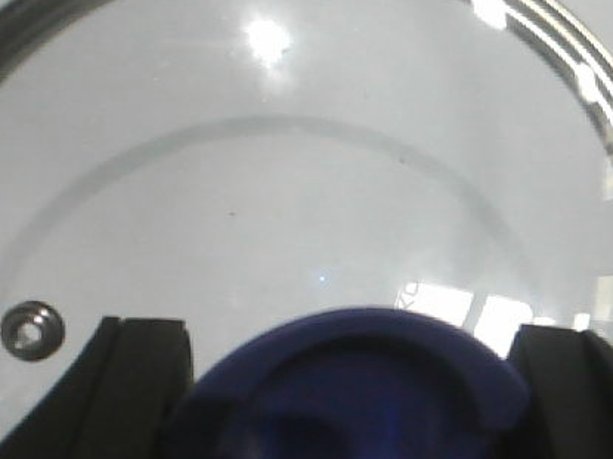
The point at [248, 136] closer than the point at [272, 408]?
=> no
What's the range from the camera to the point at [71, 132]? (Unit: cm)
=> 19.3 cm
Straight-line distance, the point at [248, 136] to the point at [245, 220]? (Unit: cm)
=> 2.3 cm
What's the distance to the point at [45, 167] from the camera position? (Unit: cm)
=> 19.4 cm
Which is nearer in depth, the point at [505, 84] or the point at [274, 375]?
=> the point at [274, 375]
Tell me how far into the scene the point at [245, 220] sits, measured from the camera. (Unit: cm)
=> 20.3 cm
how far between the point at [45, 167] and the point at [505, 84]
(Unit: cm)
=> 12.9 cm
